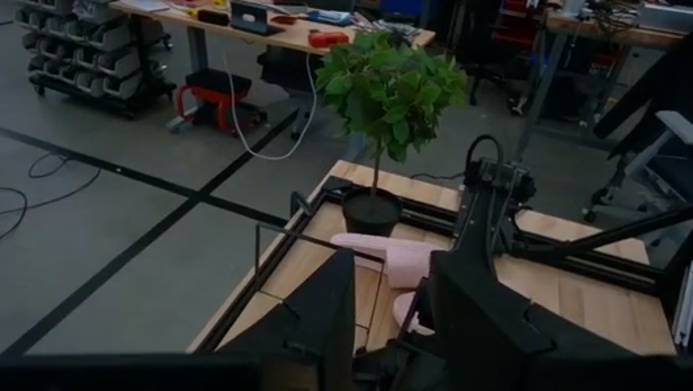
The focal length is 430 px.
From the lens, the spot at (609, 196) is about 2.50 metres away.
The camera sees the spot at (624, 143) at a depth of 2.22 metres.
The spot at (609, 196) and the spot at (480, 28) sit about 2.23 metres from each other.
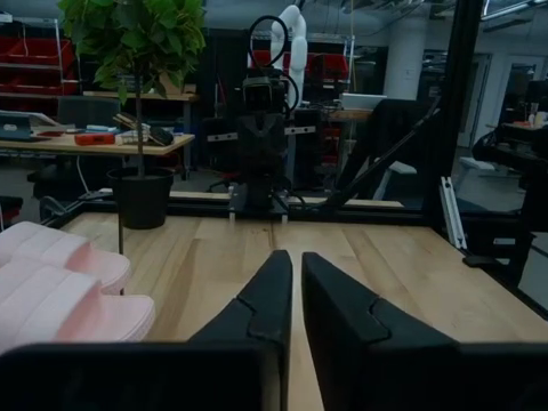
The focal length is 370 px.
From the lens, the spot at (26, 93) is about 3.38 metres away.
The camera sees the spot at (6, 23) at a depth of 3.78 metres.
The spot at (6, 23) and the spot at (8, 121) sit about 2.63 metres from each other.
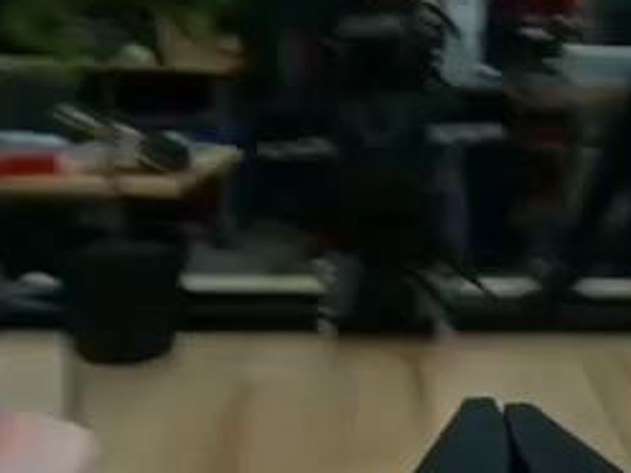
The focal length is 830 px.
From the lens, the spot at (553, 451) is about 0.08 metres away.
The camera sees the spot at (230, 283) at a depth of 0.90 metres.
The spot at (19, 331) and the spot at (161, 278) sit about 0.19 metres from each other.
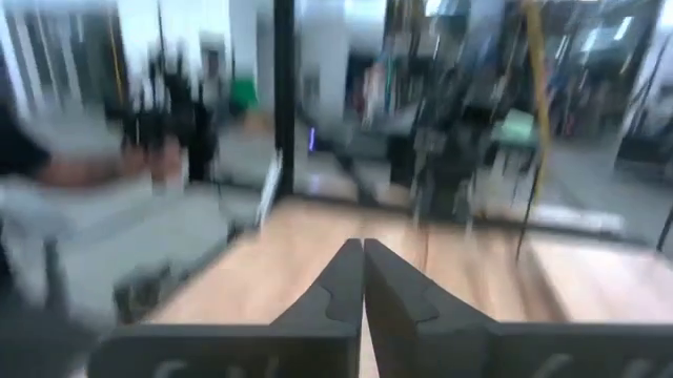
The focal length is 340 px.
From the lens, the spot at (591, 88) is about 3.88 metres away.
The camera sees the spot at (585, 275) at a depth of 0.47 metres.
The spot at (585, 275) and the spot at (591, 88) sit about 4.49 metres from each other.
